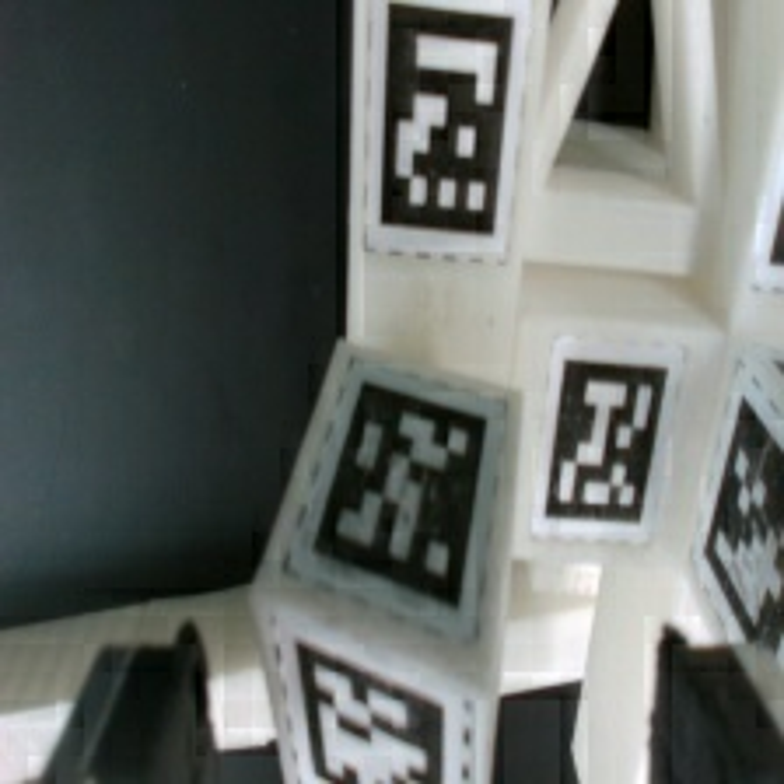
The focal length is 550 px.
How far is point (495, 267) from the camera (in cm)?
9.8
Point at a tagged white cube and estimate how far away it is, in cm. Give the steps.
Position in the image: (379, 593)
Opposite edges: (267, 558), (504, 579)
Apparent size = sqrt((504 - 267)**2 + (579 - 558)**2) = 238 px
Real size ~ 3.2 cm
Depth = focal length * real size / apparent size = 550 * 3.2 / 238 = 7.4 cm
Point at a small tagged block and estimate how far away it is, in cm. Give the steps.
Position in the image: (607, 421)
Opposite edges: (546, 434), (661, 447)
Apparent size = sqrt((661 - 546)**2 + (447 - 434)**2) = 116 px
Real size ~ 2.3 cm
Depth = focal length * real size / apparent size = 550 * 2.3 / 116 = 10.9 cm
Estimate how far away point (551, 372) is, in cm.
10.4
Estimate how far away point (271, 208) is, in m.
0.194
